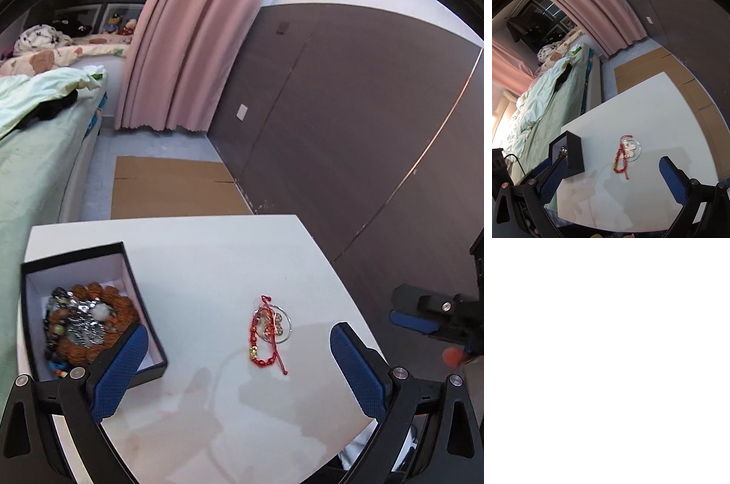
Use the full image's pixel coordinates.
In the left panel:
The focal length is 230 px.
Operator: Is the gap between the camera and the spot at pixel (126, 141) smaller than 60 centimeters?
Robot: No
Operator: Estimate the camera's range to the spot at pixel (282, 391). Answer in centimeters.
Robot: 20.1 centimeters
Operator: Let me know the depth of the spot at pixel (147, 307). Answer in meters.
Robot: 0.214 meters
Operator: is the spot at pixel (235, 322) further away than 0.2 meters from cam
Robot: Yes
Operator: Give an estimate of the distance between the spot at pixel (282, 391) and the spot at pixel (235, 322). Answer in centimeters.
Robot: 9.3 centimeters
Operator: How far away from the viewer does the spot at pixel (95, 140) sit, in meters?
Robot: 0.938 meters
